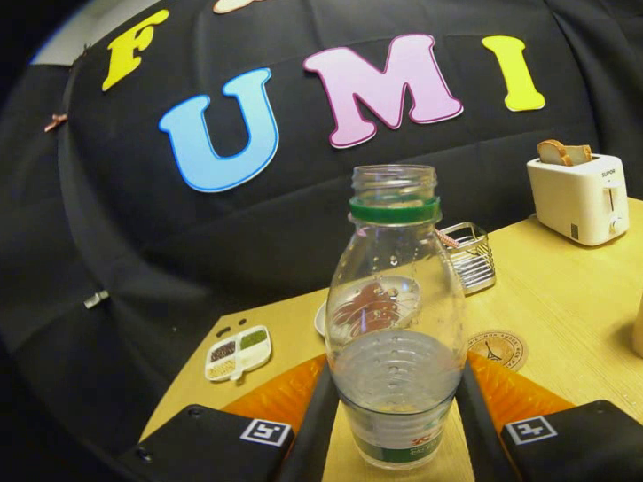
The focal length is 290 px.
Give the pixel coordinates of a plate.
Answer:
(320, 318)

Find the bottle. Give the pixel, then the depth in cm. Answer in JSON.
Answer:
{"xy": [395, 322], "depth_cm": 9.0}

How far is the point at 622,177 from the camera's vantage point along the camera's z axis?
27.8 cm

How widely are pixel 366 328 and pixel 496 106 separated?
31.87 inches

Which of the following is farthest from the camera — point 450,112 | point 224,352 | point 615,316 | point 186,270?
point 186,270

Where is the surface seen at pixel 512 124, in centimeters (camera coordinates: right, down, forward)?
(49.8, -37.8, 60.8)

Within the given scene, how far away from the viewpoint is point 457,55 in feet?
1.88

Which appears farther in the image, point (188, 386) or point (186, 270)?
point (186, 270)

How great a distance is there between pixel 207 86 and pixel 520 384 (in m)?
0.87

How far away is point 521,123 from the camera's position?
23.87 inches

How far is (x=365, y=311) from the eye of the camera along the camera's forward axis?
0.09 metres

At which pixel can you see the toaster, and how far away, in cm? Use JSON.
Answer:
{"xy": [580, 197], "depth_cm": 33.0}

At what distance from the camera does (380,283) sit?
92mm

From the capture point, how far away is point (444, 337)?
9.1 centimetres

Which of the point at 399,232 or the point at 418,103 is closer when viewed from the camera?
the point at 399,232

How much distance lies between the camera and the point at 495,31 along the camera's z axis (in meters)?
0.54

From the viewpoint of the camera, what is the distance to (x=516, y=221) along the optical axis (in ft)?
2.19

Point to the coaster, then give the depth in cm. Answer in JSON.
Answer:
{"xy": [498, 349], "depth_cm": 27.6}

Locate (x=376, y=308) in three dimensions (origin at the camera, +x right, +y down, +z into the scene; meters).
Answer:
(0.017, 0.026, 0.093)

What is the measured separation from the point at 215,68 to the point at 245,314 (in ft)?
2.48

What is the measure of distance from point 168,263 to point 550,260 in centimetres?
94.1
